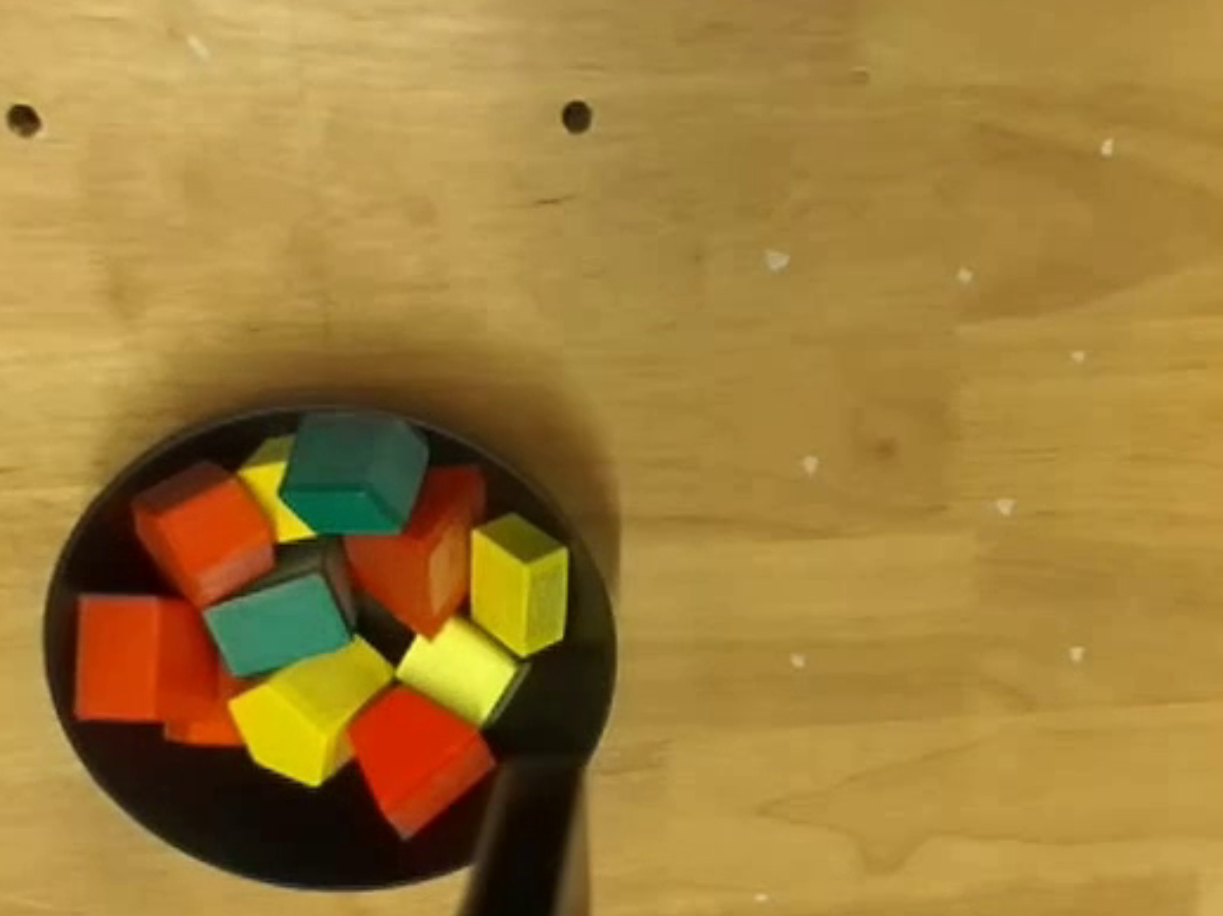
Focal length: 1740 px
To shift a zoomed-in viewing window from the plain yellow cube at (516, 557) over to the partly hidden yellow cube at (294, 711), would the window move left or right?
Answer:
left
If an object at the centre and the black bowl at (294, 834) were listed from right to left, would the black bowl at (294, 834) be listed after or before the centre object?
Answer:
after
Suppose a sheet of paper hides the photo's left half. Would most of the black bowl at (294, 834) be hidden?
Answer:
yes
Which direction, right or left, should a viewer glance to move from the plain yellow cube at (516, 557) over to the partly hidden yellow cube at (294, 711) in this picture?
Answer:
left
Which way should the camera turn, left or right, for the deep teal cube at (358, 450) to leave the frame before whatever is at the centre of the current view does?
Answer:
right
